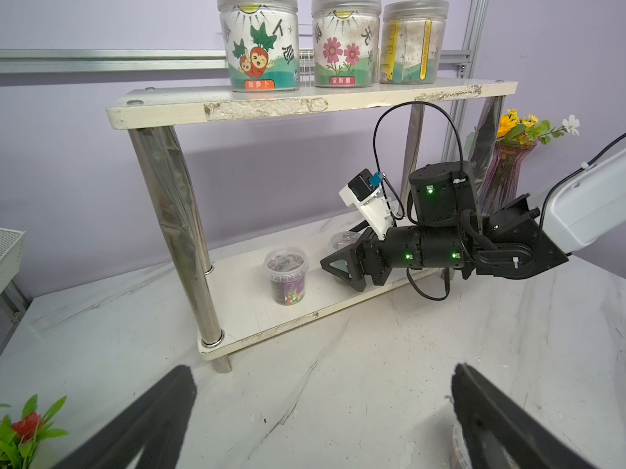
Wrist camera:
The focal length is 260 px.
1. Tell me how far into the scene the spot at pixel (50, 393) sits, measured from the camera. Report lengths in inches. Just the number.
15.7
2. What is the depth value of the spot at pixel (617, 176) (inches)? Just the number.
8.6
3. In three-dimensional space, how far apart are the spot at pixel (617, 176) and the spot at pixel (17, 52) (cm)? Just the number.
78.1
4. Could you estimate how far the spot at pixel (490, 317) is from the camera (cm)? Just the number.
45.9
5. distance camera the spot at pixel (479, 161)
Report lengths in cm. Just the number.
42.1
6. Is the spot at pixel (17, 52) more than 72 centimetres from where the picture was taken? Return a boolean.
false
